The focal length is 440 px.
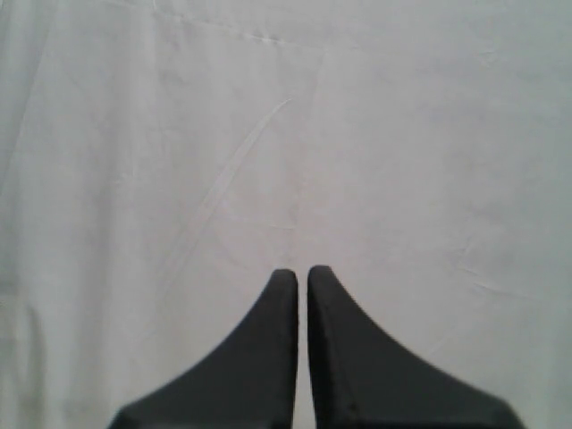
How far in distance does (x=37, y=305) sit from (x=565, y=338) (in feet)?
2.740

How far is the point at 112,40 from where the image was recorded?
2.301 feet

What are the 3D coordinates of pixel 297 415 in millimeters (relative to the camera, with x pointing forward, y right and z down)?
(730, 20, 359)

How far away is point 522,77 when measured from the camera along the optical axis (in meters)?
0.671

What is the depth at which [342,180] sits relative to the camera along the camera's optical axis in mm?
696

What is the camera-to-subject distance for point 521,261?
0.682 meters

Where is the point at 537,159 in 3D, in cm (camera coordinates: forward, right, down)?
(67.3, 38.2, -5.7)

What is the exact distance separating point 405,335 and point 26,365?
626 millimetres

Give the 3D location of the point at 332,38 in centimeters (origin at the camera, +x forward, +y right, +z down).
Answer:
(69.0, 7.3, -24.7)

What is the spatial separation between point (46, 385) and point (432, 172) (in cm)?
71.6

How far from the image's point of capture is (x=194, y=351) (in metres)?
0.722

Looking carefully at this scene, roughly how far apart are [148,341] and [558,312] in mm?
642

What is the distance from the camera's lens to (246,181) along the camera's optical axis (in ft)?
2.314

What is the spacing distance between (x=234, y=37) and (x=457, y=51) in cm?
34.4

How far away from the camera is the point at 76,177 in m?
0.717

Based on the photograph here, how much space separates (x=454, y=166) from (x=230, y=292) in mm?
406

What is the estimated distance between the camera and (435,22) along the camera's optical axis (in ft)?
2.226

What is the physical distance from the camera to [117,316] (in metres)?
0.723
